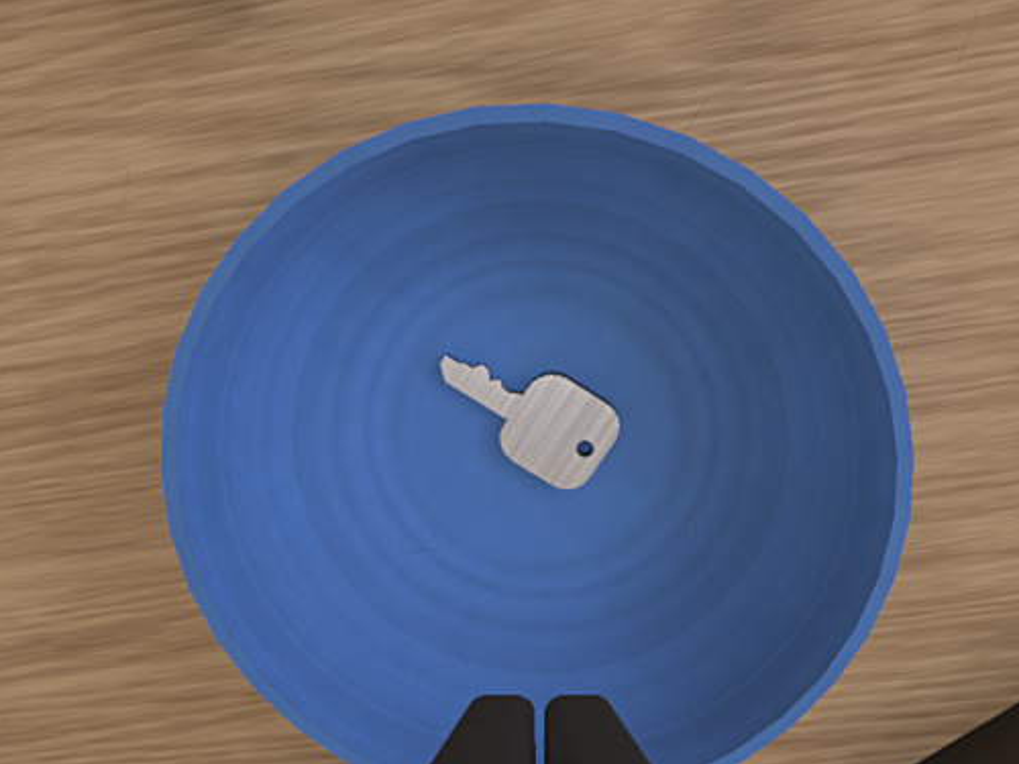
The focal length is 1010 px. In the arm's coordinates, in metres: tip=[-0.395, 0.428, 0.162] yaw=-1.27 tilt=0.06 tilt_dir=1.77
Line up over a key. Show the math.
Key: at (543, 420)
Where the gripper would land: (565, 461)
Offset right in the image ≈ -0.004 m
Offset up in the image ≈ 0.010 m
Image right, in the arm's axes = (cos(yaw), sin(yaw)) = (cos(-1.27), sin(-1.27)) = (0.296, -0.955)
Image up, in the arm's axes = (-sin(yaw), cos(yaw)) = (0.955, 0.296)
Move = offset right × image right + offset up × image up = -0.004 × (0.296, -0.955) + 0.010 × (0.955, 0.296) = (0.008, 0.007) m
Goal = tip + move = (-0.395, 0.428) + (0.008, 0.007) = (-0.387, 0.435) m
Length of the move = √(0.008² + 0.007²) = 0.011 m
Lined up already (within 0.02 m)? 0.011 < 0.02, so yes
